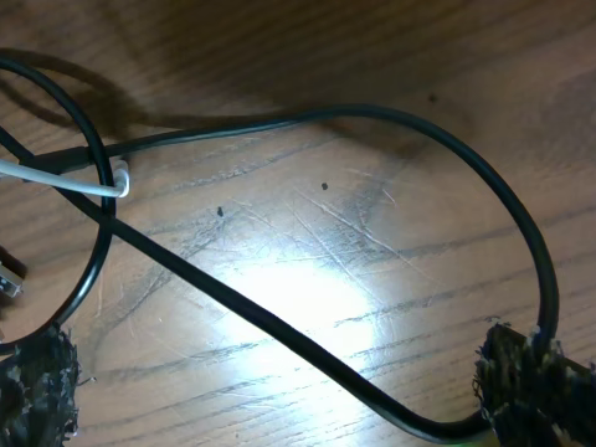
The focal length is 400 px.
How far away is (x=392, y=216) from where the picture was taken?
0.169 m

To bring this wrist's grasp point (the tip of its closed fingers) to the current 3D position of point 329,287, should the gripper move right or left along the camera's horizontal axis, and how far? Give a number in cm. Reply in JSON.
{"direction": "right", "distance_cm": 2.0}

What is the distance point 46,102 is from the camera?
14.9cm

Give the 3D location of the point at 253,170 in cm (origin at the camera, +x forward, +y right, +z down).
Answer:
(16.1, -1.8, -2.1)

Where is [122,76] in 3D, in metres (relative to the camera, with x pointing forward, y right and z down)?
(0.149, -0.067, -0.056)

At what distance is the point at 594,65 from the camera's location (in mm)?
156

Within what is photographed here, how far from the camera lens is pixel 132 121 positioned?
15.4cm

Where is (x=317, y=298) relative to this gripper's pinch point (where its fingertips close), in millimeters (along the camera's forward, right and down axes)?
(84, 15, -1)

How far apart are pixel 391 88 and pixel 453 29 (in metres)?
0.030

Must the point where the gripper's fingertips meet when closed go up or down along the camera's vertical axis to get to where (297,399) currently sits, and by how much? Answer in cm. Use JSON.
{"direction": "down", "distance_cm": 5.0}

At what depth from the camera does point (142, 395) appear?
18.9cm

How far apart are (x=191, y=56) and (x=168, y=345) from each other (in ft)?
0.412

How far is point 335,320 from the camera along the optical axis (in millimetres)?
182

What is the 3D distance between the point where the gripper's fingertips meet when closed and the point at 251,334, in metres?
0.090

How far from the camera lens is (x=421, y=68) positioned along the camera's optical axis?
154mm

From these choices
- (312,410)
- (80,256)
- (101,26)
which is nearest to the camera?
(101,26)

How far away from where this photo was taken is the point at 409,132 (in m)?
0.160

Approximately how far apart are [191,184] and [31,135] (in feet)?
0.218

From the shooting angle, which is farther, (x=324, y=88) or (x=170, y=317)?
(x=170, y=317)

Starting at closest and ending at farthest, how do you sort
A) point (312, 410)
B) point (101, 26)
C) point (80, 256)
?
point (101, 26), point (80, 256), point (312, 410)

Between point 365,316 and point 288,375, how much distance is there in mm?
46

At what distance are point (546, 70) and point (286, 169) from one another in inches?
4.09

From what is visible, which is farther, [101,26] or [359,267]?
[359,267]

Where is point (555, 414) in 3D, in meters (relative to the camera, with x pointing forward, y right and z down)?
(0.071, 0.043, 0.032)

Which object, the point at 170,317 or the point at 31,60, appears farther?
the point at 170,317

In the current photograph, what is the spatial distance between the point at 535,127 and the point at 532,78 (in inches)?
0.72

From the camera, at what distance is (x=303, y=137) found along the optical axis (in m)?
0.158
